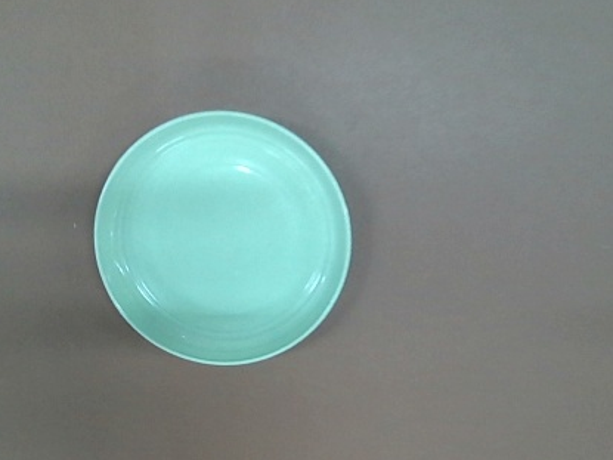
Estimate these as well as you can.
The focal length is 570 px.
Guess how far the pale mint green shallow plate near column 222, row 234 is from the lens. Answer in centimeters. It's roughly 46 cm from the lens.
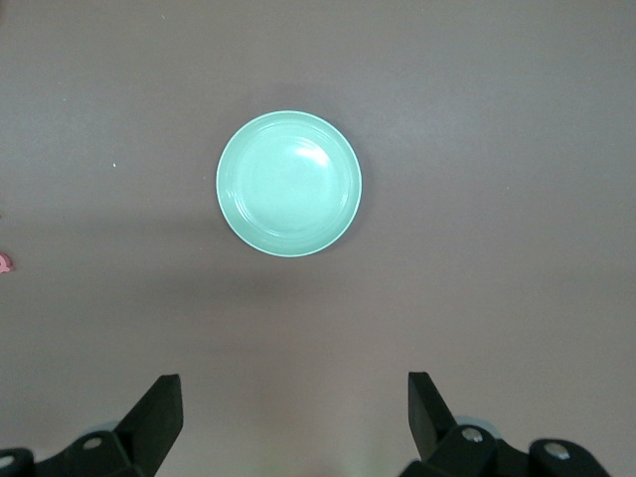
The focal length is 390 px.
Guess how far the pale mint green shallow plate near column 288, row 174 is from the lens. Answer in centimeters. It's roughly 54 cm from the lens.
